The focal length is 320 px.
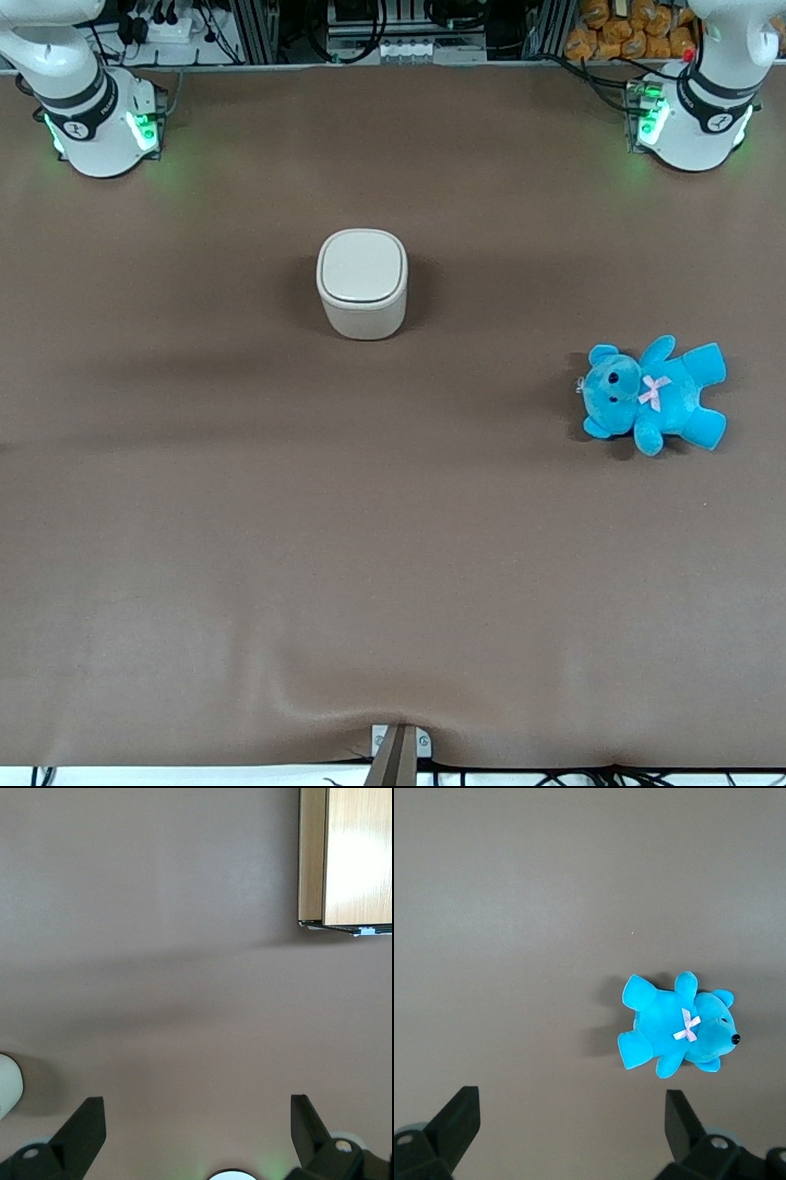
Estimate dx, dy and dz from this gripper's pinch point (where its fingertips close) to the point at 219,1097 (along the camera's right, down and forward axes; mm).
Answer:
(49, 185, 505)

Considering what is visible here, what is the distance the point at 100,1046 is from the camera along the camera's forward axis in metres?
0.653

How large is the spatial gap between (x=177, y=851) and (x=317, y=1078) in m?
0.523

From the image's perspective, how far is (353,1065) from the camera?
62.4 centimetres

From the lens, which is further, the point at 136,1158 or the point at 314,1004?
the point at 136,1158

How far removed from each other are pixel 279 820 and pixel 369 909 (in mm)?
242

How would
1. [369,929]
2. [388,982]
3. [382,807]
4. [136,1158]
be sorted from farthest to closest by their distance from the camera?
[136,1158], [388,982], [382,807], [369,929]

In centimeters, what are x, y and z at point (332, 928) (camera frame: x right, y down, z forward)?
(17.5, -7.1, 39.1)

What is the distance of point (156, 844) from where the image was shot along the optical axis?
0.560m

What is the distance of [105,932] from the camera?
60.1 centimetres

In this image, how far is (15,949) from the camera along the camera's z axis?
0.621 metres

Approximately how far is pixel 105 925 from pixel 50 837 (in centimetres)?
17.6

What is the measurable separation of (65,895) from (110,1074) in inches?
14.33

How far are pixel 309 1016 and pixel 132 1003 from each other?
34.9 centimetres

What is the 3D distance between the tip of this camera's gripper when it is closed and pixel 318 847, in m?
0.412

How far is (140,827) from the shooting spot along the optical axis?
55.6 centimetres

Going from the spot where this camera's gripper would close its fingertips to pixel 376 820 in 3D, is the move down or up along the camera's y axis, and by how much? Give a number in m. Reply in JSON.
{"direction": "up", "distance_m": 0.263}

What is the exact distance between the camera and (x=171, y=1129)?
686 mm

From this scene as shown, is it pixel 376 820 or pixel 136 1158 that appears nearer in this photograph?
pixel 376 820

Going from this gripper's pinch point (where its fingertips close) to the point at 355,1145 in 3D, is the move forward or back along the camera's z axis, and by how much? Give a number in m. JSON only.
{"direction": "back", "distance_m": 0.063}

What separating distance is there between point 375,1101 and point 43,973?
2.383 feet

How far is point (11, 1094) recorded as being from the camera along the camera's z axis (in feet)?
2.085

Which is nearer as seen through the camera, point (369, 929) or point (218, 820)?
point (369, 929)

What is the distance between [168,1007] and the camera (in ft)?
2.050

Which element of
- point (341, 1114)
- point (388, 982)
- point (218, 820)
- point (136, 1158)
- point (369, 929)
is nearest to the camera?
point (369, 929)

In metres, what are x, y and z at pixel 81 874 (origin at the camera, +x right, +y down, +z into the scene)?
(-0.205, -0.198, 0.581)

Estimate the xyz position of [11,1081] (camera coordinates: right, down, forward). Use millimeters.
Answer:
(-359, 191, 641)
